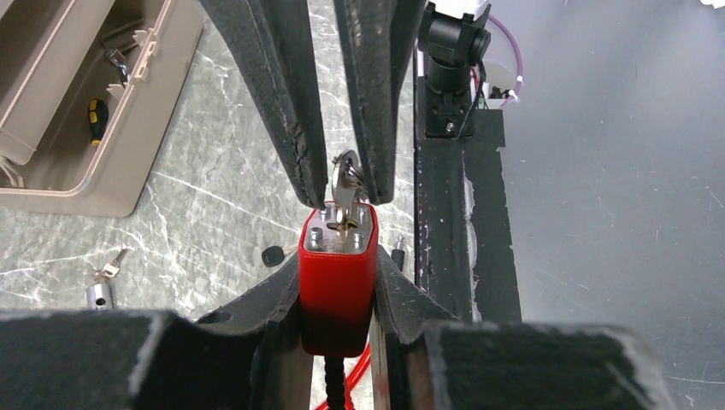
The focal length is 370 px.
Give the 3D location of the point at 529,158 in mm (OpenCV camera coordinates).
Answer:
(234, -68, 512)

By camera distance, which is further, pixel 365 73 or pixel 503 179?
pixel 503 179

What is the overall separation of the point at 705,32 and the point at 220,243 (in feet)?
2.669

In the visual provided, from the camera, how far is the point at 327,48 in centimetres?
63.4

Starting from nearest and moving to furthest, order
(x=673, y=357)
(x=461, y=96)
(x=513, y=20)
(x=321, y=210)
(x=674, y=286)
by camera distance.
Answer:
(x=321, y=210)
(x=673, y=357)
(x=674, y=286)
(x=461, y=96)
(x=513, y=20)

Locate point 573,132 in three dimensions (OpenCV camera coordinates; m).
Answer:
(0.303, -0.107, 0.524)

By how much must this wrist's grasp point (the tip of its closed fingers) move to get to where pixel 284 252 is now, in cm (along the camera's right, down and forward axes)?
(-9.6, 4.2, 34.0)

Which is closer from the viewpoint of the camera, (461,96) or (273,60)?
(273,60)

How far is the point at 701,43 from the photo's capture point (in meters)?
0.574

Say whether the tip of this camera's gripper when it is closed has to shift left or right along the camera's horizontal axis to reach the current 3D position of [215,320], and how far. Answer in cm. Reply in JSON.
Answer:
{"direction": "left", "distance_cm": 2.2}

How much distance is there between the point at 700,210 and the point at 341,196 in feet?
1.883

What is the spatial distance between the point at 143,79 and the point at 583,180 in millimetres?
614

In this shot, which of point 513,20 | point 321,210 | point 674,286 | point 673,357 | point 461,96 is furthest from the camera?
point 513,20

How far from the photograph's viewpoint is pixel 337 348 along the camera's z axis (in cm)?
9.2

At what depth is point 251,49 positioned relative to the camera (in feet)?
0.226

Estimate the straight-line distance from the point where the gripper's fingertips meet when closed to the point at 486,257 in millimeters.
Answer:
352

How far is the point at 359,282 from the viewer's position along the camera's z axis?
0.086m

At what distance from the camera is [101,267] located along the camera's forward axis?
0.502m

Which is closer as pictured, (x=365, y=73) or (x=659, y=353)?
(x=365, y=73)

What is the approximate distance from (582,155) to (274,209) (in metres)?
0.435

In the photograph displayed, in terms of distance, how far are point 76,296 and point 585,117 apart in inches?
29.59

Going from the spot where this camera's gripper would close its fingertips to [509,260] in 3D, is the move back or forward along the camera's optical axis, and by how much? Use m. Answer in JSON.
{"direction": "forward", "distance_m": 0.307}

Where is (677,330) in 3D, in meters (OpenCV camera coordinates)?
(0.355, 0.139, 0.410)

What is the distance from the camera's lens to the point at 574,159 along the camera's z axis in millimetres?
506

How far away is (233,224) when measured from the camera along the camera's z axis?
20.16 inches

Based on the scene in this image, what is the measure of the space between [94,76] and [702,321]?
35.16 inches

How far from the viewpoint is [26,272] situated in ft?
1.666
